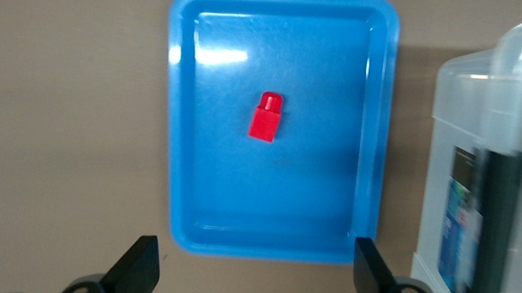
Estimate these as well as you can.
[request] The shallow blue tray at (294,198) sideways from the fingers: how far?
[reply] right 3.3 centimeters
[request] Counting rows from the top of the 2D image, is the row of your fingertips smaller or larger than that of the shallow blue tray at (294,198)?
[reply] larger
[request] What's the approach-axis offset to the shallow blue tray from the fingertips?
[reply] 27.4 centimeters
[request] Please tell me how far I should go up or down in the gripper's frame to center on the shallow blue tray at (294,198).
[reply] down 5.1 centimeters
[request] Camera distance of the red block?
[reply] 39.3 centimeters
